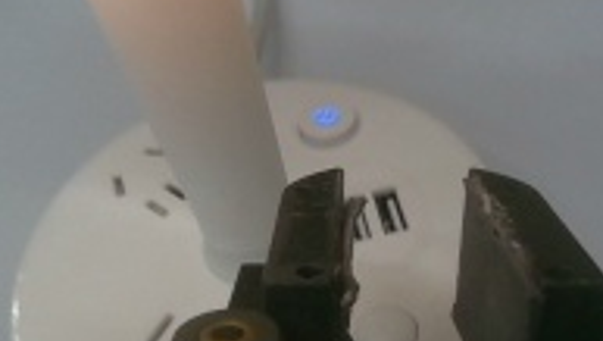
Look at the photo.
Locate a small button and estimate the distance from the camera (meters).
(329, 114), 0.180 m
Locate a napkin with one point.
Napkin not visible
